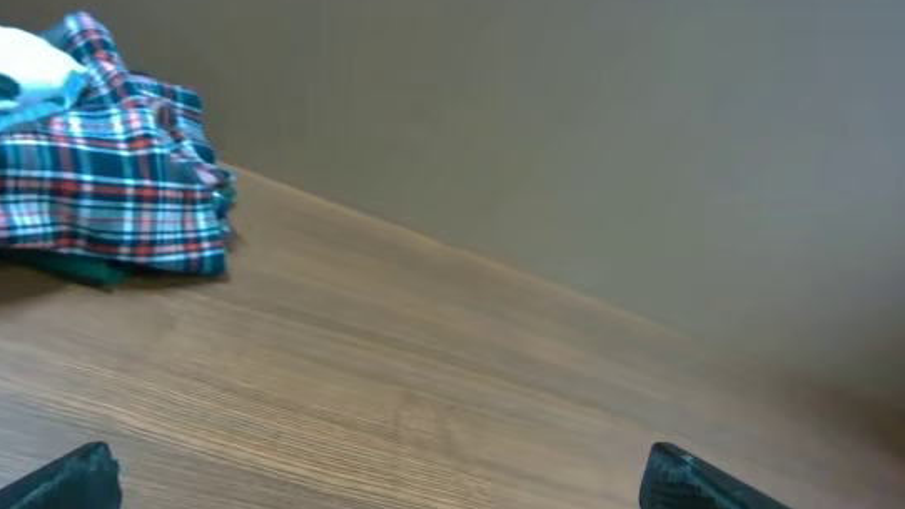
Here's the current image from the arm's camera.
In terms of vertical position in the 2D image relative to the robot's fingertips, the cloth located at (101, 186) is further up.
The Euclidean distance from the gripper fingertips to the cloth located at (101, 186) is 0.32 metres.
